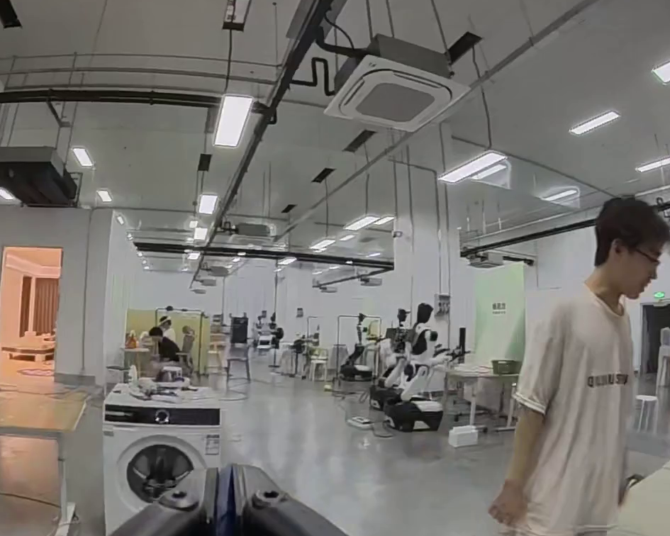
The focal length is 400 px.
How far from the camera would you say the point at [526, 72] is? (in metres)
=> 6.05 metres.
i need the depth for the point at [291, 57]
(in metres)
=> 3.48 metres.
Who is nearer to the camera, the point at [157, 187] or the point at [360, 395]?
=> The point at [360, 395].
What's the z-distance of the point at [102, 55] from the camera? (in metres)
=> 5.10 metres.
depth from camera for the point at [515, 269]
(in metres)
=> 5.22 metres.
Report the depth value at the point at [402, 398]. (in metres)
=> 4.87 metres.
